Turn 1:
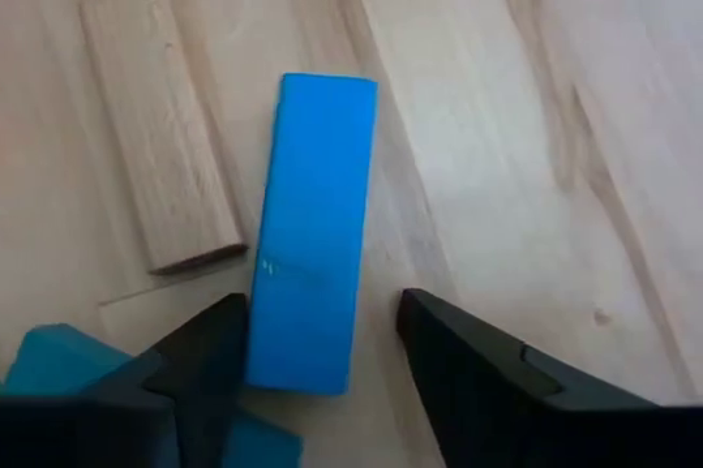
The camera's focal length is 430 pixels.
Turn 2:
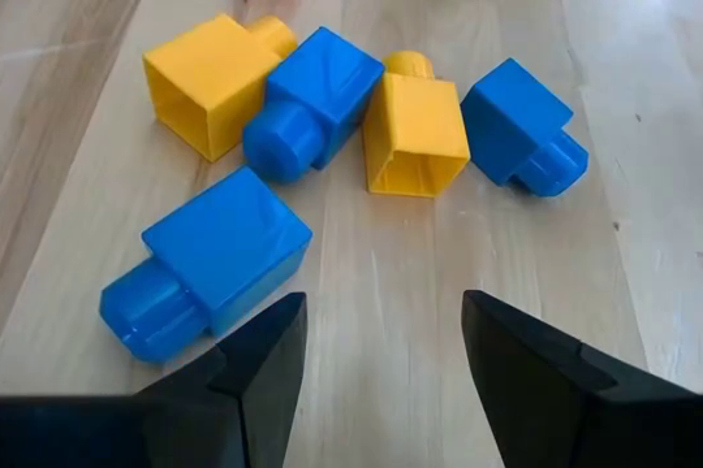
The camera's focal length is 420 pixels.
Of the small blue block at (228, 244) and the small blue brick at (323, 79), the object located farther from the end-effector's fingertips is the small blue brick.
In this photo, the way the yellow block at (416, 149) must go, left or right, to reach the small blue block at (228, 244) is left.
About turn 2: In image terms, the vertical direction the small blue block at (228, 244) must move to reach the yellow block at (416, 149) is up.
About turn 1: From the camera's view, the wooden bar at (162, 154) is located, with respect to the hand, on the left.
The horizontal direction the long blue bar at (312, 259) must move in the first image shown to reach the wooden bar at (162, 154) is left.
